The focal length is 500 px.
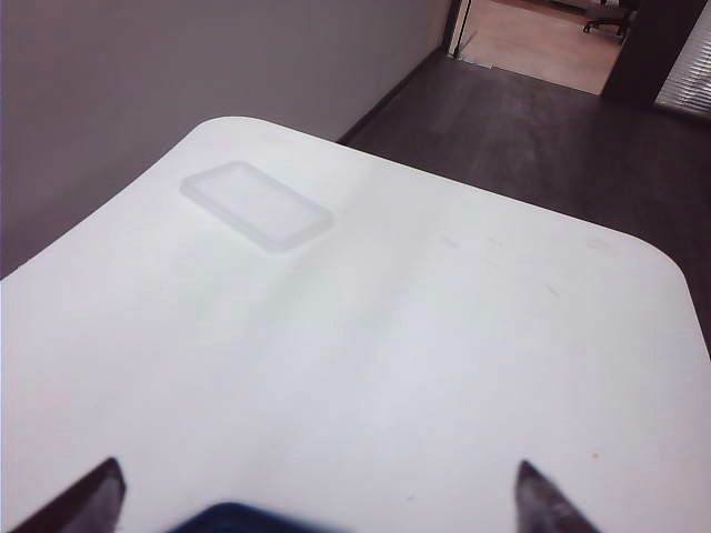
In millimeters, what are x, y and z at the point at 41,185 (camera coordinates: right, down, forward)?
(-454, -115, 712)

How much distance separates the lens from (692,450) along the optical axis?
0.943ft

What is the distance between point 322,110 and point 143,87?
2.518ft

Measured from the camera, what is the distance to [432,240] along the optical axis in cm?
41.0

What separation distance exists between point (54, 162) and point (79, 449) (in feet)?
2.032

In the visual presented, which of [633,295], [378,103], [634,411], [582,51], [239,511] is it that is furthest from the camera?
[582,51]

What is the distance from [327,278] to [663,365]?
0.233m

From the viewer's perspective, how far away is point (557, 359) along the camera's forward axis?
326 mm

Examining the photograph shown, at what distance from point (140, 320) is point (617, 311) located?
0.326m

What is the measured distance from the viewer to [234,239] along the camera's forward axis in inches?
14.63

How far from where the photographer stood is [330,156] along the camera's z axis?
1.622ft

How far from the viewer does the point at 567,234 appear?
44.5 cm

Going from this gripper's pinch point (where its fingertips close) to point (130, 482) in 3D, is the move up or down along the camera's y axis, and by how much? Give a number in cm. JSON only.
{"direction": "down", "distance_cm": 5.7}

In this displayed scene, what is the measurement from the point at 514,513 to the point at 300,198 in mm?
286

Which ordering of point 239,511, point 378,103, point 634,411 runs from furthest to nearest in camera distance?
point 378,103
point 634,411
point 239,511

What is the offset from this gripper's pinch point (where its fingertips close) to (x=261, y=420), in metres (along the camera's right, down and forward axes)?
(-0.044, 0.040, 0.164)

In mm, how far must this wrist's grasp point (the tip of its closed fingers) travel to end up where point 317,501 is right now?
153

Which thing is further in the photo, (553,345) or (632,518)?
(553,345)

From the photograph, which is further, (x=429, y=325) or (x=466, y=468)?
(x=429, y=325)

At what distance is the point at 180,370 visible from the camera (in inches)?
10.83

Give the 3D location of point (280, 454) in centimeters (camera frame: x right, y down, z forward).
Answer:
(-4.1, 9.1, 24.6)

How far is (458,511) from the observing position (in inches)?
9.38

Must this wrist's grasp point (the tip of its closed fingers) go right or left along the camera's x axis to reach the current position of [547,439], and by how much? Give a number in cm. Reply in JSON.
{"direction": "right", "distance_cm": 10.9}

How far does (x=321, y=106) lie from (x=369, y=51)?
1.186 feet

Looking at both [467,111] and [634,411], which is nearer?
[634,411]

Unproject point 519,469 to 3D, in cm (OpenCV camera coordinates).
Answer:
(7.9, 10.4, 26.1)

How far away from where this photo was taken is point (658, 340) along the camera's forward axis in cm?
35.6
